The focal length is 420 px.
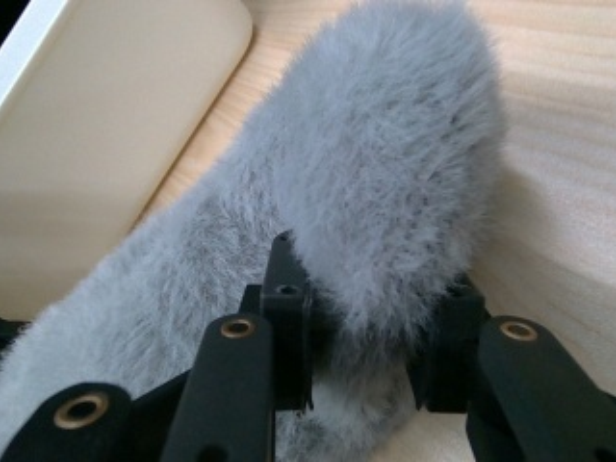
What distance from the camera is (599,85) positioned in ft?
0.401

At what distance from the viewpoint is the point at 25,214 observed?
223mm

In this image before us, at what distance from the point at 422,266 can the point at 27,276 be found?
0.243m

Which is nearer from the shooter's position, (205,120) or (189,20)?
(189,20)

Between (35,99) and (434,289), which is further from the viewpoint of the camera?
(35,99)

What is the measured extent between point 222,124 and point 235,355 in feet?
0.712

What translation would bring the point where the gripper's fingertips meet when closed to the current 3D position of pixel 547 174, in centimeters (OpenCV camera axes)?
(6.0, -2.3, 0.9)

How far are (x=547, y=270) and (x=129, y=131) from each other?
222mm

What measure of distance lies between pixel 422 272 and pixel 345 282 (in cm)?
1.4

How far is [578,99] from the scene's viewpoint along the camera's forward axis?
12.5cm

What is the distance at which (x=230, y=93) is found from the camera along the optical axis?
0.269 m

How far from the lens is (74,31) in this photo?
0.663ft

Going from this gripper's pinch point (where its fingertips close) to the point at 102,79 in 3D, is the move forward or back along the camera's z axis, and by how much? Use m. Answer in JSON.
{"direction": "forward", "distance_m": 0.107}

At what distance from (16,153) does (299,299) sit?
20.2 centimetres

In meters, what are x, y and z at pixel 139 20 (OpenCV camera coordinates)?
(-0.089, -0.111, 0.220)

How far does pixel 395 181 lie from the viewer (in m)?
0.077

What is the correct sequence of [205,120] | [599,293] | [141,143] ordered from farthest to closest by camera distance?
1. [205,120]
2. [141,143]
3. [599,293]

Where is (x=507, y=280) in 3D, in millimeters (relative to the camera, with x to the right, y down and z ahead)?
(56, 14, 117)

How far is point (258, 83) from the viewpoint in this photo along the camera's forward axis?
251mm

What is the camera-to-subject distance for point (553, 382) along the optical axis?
0.187 feet

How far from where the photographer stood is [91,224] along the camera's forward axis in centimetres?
25.0

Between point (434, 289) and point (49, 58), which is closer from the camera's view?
point (434, 289)

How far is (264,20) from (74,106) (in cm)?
13.7

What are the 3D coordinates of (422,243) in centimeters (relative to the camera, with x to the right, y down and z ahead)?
(2.1, 0.2, 7.7)

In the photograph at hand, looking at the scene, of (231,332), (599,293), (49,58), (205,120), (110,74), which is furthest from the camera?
(205,120)

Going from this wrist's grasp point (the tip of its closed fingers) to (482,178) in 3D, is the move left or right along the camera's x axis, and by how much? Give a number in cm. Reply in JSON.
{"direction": "right", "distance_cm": 2.3}

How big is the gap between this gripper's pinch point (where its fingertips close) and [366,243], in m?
0.034
